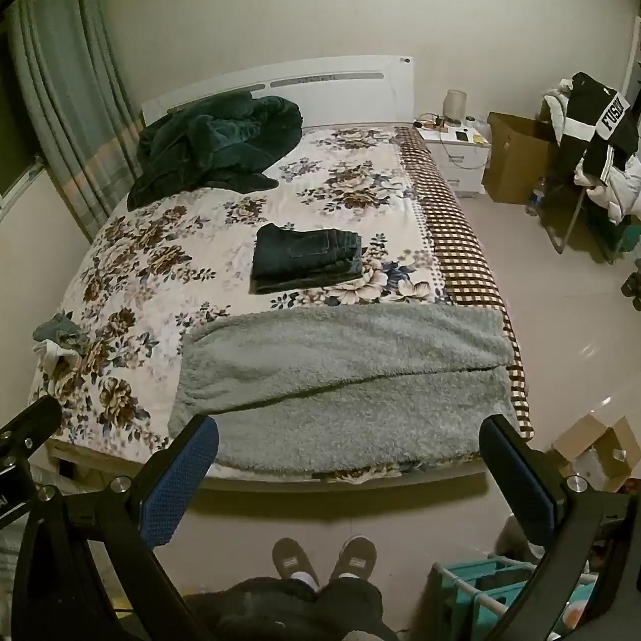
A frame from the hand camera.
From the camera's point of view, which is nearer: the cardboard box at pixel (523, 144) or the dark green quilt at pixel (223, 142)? dark green quilt
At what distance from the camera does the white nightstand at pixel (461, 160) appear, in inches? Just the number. 76.4
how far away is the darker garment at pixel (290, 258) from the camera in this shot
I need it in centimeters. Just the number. 101.0
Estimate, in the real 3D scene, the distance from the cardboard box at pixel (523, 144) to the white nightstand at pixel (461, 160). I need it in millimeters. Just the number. 493
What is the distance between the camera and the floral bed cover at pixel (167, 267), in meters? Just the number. 1.157
